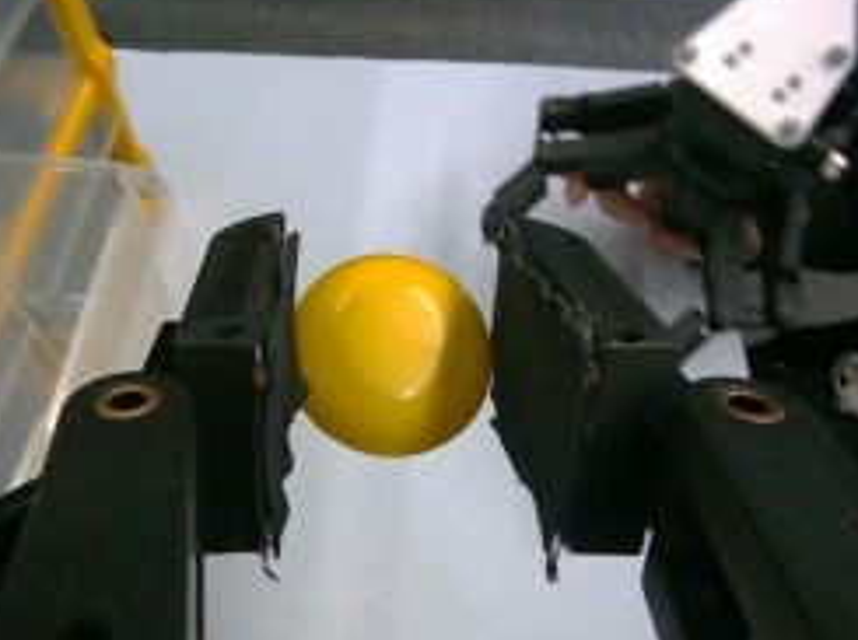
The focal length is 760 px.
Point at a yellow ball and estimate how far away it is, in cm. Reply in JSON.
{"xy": [390, 330], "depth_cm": 9.0}
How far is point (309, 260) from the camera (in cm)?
45.5
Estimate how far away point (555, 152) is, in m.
0.345
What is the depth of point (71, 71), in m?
0.363
